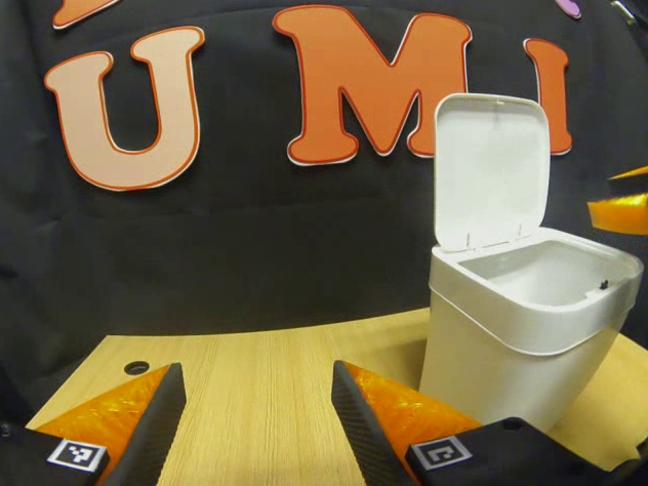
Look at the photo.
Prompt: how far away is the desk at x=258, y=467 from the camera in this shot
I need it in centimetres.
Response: 32.5 centimetres.

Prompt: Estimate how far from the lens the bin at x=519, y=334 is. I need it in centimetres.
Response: 21.5 centimetres.

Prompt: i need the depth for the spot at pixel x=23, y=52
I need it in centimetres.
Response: 31.0 centimetres.

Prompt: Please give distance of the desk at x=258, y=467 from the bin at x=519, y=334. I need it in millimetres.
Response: 349 millimetres.

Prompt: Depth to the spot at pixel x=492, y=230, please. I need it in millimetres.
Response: 381 millimetres.

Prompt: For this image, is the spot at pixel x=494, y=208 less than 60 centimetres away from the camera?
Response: Yes.

